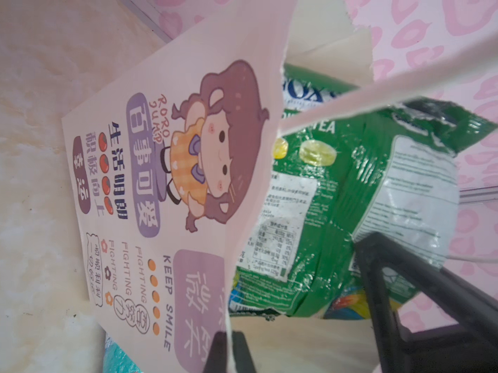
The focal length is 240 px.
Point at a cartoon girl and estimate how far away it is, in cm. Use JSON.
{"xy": [209, 158], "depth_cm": 10.8}
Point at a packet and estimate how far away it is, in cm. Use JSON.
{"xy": [363, 174], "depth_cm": 11.2}
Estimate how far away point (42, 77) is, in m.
0.283
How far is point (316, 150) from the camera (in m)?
0.113
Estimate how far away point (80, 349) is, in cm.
28.0
